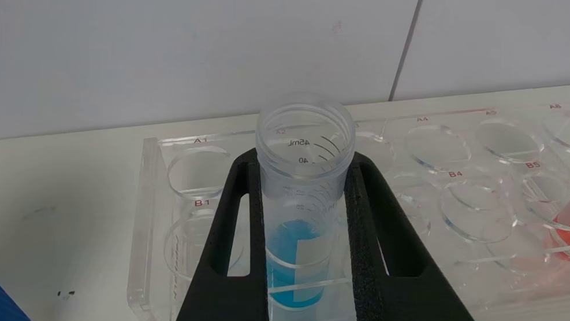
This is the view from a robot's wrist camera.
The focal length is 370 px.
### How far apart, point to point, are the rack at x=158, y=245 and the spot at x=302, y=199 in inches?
The spot at x=302, y=199 lies at a distance from the rack at x=158, y=245 of about 2.6 inches.

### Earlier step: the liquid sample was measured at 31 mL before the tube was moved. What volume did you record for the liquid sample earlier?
The liquid sample was recorded at 31 mL.

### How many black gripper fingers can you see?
Two

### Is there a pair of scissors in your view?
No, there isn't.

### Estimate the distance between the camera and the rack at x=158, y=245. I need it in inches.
From the lens, the rack at x=158, y=245 is about 5.7 inches away.

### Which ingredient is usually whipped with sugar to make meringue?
Egg whites

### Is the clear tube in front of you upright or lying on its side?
The clear tube is upright.

